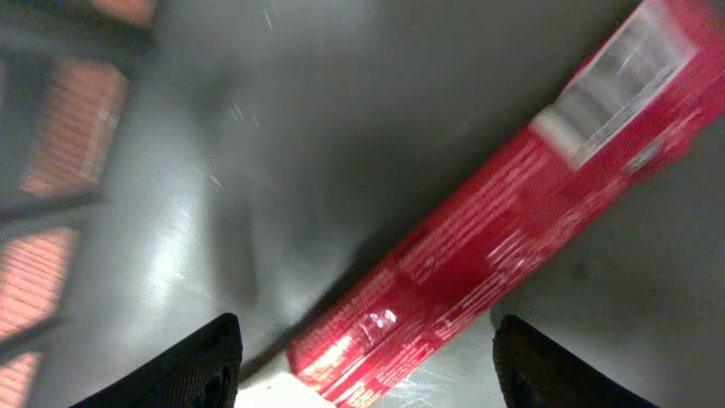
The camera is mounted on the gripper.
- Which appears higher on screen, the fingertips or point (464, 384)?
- The fingertips
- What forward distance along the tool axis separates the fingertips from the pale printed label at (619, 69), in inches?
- About 0.6in
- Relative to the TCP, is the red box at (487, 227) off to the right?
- Yes
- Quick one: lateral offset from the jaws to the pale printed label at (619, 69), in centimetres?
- 5.7cm right
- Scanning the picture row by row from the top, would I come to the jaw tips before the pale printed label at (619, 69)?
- No
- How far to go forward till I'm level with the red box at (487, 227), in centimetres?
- About 0.6cm
